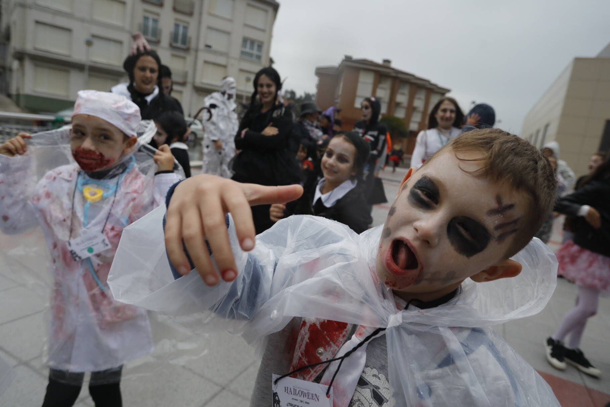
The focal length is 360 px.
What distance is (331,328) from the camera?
2.99 ft

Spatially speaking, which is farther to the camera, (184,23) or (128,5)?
(184,23)

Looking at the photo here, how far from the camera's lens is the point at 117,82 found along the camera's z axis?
22903 mm

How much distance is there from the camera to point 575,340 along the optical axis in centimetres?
296

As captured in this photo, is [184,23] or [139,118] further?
[184,23]

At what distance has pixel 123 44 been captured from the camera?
2082cm

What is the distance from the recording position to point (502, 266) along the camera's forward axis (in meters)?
0.90

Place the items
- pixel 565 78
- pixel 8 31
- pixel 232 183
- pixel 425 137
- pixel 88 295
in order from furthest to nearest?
pixel 565 78 > pixel 8 31 > pixel 425 137 > pixel 88 295 > pixel 232 183

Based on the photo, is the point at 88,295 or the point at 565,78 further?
the point at 565,78

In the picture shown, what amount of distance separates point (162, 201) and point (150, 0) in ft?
81.0

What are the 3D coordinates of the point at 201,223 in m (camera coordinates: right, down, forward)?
(-0.18, 0.03, 0.61)

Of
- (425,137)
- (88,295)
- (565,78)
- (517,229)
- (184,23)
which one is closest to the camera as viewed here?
(517,229)

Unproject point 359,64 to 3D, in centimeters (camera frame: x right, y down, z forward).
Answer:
(447, -1146, 2990)

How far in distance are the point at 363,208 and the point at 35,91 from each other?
79.9 feet

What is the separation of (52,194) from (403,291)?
4.99 feet

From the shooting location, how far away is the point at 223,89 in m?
5.86

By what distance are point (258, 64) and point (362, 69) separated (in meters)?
10.1

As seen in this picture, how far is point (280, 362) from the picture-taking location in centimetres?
98

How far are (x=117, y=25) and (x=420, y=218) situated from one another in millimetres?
22991

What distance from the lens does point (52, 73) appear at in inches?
796

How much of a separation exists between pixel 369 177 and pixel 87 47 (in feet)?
69.1

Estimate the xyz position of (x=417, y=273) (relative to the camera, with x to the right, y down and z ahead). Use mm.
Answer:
(246, 154, 795)

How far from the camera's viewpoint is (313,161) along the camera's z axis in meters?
5.17
